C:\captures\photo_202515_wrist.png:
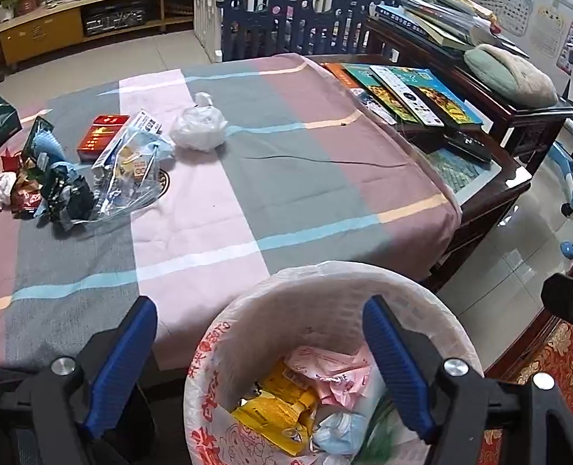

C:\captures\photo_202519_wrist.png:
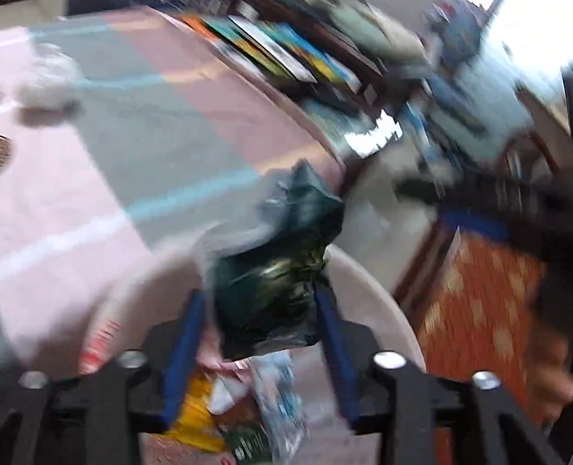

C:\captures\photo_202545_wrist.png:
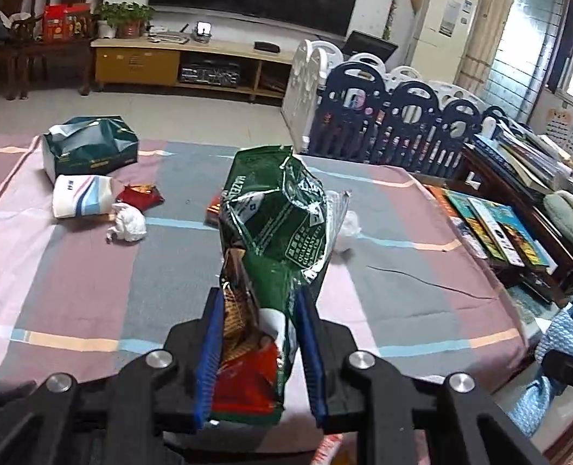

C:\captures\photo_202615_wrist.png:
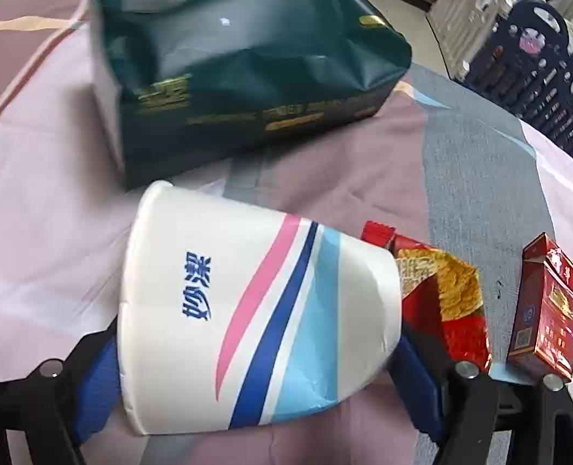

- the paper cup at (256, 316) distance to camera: 9 centimetres
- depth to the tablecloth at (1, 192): 12 centimetres
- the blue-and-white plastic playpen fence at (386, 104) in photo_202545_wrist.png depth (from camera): 166 centimetres
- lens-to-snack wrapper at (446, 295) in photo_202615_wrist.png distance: 13 centimetres
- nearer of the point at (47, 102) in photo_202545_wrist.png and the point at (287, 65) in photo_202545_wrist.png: the point at (47, 102) in photo_202545_wrist.png
